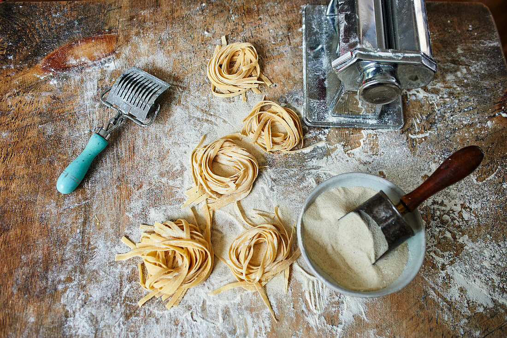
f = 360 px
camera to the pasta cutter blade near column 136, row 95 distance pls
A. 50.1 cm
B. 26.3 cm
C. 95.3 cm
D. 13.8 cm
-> A
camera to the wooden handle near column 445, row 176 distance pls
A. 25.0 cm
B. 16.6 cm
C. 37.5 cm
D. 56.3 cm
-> C
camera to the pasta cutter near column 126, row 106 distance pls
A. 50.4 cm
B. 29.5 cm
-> A
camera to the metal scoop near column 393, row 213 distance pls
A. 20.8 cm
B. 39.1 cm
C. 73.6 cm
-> B
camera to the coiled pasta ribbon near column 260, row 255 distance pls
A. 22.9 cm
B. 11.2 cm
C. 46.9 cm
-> C
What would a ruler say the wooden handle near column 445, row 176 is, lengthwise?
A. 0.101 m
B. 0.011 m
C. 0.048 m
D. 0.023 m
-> A
